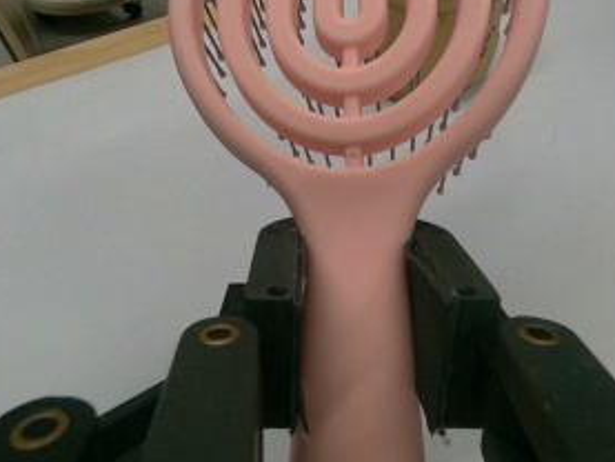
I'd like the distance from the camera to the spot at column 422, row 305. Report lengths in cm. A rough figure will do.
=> 8 cm
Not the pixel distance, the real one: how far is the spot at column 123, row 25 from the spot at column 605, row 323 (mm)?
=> 1905 mm
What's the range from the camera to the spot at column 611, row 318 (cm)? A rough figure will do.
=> 20 cm
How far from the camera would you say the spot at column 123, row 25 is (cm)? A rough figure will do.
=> 174 cm
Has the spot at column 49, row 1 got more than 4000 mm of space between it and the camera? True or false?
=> false
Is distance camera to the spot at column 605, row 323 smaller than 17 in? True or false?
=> true
